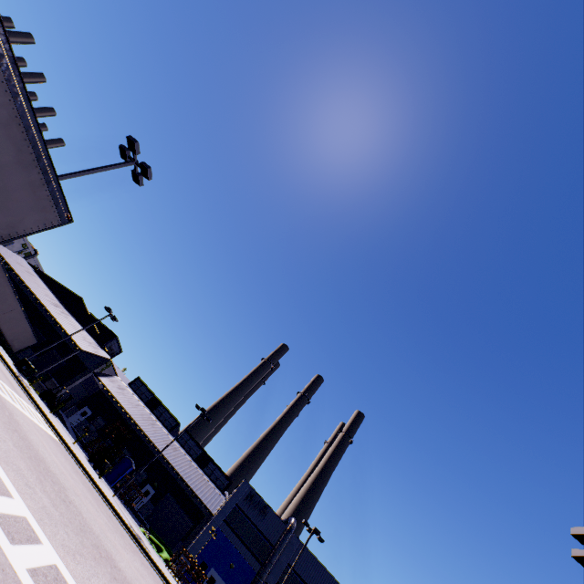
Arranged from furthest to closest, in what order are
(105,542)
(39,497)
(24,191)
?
(105,542) → (39,497) → (24,191)

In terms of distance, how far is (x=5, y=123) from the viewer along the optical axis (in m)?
4.66

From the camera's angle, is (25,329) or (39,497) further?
(25,329)

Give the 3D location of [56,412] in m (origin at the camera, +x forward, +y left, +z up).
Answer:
(35.50, 28.68, -14.70)

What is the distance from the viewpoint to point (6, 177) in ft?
16.7

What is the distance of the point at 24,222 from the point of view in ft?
18.7

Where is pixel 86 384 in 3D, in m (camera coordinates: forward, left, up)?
(40.41, 28.47, -12.82)

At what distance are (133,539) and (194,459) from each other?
25.1 m

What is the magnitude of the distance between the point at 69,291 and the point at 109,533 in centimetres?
4167

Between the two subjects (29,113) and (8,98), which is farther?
(29,113)

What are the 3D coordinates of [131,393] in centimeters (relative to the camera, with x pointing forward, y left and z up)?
(4416, 2422, -1539)

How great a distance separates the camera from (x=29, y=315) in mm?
41875

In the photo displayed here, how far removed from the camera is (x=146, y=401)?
4734 centimetres

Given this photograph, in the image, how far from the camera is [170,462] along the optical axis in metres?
35.6

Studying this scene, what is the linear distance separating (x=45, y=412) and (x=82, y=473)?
244 inches

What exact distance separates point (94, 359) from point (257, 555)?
104ft

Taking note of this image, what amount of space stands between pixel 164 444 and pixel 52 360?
18859 millimetres

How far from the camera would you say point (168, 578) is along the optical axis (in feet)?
65.4

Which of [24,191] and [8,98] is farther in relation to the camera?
[24,191]

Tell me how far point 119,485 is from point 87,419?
1298cm

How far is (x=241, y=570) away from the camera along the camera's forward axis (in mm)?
30281

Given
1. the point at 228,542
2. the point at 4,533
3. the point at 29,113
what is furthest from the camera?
the point at 228,542

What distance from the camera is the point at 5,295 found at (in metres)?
32.4
